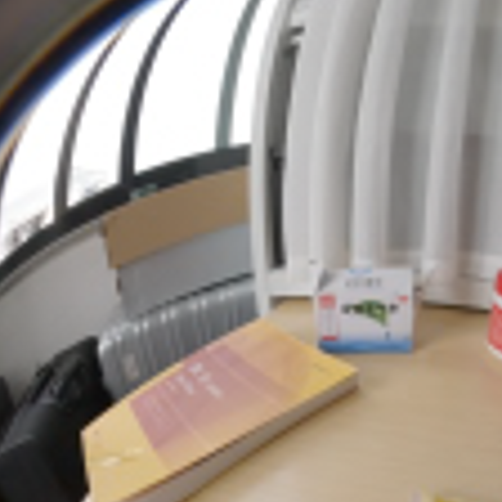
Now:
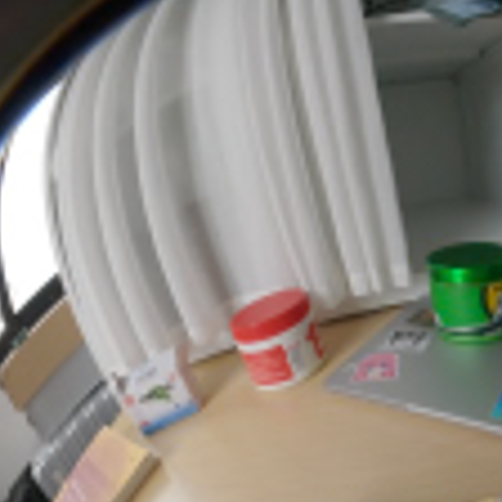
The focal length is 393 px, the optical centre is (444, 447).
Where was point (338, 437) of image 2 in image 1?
out of view
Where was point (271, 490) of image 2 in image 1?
out of view
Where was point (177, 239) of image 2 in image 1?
[453, 160]
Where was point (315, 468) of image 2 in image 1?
out of view
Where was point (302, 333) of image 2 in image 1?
out of view
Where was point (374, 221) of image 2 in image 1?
out of view
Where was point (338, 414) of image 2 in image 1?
out of view
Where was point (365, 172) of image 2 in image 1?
out of view
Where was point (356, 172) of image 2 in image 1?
out of view
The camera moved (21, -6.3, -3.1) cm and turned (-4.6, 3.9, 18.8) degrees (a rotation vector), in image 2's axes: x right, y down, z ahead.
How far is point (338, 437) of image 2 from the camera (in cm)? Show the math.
In image 1: out of view, so can't triangulate
Depth: about 34.9 cm
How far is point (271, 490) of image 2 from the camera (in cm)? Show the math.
In image 1: out of view, so can't triangulate
Depth: about 31.2 cm
